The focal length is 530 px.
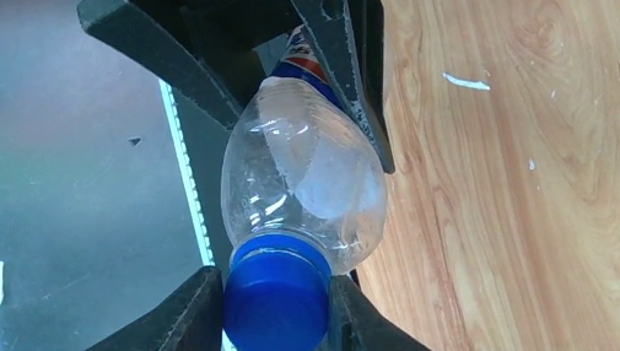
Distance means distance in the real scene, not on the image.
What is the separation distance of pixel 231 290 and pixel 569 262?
27.8cm

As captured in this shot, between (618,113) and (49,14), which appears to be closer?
(618,113)

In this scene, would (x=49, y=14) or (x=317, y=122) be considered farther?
(x=49, y=14)

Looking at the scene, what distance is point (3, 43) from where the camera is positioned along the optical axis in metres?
0.555

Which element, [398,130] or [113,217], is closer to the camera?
[398,130]

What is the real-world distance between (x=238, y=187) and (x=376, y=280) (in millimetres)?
235

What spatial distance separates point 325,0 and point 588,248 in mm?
252

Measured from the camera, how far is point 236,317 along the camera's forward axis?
136 millimetres

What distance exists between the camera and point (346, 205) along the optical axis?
18.5 centimetres

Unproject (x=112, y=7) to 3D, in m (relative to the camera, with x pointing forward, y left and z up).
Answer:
(0.170, 0.063, 0.053)

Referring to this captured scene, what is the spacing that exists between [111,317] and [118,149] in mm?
162

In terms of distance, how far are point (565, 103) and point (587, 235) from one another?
8.5 cm

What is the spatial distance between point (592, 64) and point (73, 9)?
0.451 meters

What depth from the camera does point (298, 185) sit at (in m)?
0.176

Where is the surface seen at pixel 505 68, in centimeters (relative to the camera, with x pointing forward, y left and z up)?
(35.9, -12.9, 7.0)

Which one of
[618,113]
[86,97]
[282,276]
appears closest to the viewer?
[282,276]

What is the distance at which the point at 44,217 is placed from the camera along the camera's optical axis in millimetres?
529

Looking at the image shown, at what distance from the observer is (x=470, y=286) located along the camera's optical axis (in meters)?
0.364

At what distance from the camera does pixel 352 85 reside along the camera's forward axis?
0.204 metres

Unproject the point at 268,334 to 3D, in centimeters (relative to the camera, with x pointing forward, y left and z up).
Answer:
(13.7, 1.1, -4.2)

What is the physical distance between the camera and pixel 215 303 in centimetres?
13.1

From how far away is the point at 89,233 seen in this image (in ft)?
1.657

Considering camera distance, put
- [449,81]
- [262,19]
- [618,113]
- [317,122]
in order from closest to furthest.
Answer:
[317,122]
[262,19]
[618,113]
[449,81]
